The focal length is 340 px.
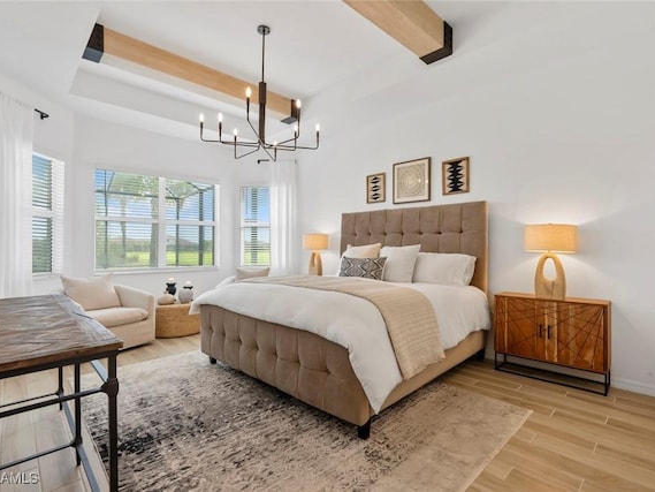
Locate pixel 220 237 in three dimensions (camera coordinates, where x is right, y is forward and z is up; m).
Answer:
(-1.72, 5.51, 0.13)

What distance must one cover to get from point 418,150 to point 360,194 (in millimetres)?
968

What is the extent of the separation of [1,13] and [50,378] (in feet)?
8.87

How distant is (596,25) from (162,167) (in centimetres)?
496

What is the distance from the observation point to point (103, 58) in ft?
9.95

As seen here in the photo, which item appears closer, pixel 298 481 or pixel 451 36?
pixel 298 481

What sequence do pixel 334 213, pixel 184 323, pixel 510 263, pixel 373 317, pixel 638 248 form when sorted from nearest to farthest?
1. pixel 373 317
2. pixel 638 248
3. pixel 510 263
4. pixel 184 323
5. pixel 334 213

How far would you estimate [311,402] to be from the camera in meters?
2.11

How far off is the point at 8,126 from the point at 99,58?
1.06 m

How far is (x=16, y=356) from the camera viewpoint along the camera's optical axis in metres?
1.06

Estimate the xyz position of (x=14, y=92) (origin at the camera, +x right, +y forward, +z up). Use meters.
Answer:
(-3.01, 3.29, 1.47)

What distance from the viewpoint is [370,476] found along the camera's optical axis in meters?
1.62

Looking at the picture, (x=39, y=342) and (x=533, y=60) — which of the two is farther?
(x=533, y=60)

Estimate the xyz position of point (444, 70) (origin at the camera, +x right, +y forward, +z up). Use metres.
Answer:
(1.07, 3.13, 1.59)

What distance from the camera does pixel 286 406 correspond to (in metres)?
2.32

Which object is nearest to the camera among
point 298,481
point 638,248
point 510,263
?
point 298,481

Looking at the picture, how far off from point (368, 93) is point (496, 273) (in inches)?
87.8

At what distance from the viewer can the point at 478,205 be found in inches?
133

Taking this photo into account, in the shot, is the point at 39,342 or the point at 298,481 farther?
the point at 298,481

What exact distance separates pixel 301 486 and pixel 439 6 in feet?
10.9

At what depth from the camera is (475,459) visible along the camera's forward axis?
5.75 ft

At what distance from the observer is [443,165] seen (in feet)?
12.2

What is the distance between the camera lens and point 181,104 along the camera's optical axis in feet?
14.1
